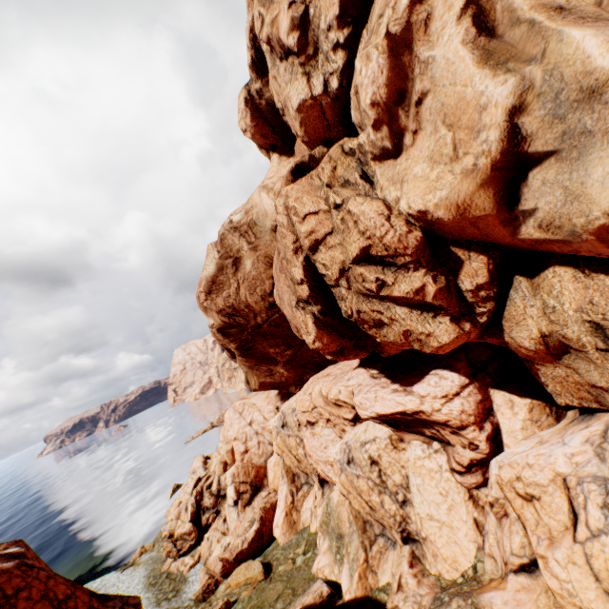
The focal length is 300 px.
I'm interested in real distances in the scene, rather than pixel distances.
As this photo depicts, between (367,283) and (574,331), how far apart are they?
18.1 ft

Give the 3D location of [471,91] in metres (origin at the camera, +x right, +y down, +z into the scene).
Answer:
(3.52, -4.48, 6.41)

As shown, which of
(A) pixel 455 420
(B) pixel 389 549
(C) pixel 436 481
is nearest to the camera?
(A) pixel 455 420

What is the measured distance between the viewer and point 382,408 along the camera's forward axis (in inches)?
575

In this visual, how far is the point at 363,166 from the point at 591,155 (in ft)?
22.9

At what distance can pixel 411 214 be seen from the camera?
27.8 feet

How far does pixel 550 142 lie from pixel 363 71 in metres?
4.61

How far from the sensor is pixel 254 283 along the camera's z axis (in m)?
22.0

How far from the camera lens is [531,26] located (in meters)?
5.83

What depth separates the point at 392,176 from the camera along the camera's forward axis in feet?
28.6

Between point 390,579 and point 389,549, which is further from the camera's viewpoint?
point 389,549

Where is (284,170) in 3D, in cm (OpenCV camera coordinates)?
(-131, -854, 1945)

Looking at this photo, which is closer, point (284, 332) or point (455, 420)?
point (455, 420)

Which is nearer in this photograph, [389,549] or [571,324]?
[571,324]

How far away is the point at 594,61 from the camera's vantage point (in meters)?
4.70

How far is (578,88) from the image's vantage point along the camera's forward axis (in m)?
5.05

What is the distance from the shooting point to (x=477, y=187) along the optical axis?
272 inches

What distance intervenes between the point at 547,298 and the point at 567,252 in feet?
4.76

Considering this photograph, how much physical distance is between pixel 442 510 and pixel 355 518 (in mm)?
6010

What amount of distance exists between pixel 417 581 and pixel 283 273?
1618 centimetres

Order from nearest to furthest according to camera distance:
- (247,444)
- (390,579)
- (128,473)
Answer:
(390,579)
(247,444)
(128,473)

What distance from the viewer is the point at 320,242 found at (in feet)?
36.2

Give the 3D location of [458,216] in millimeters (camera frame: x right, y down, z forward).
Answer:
(3738, -2141, 7406)
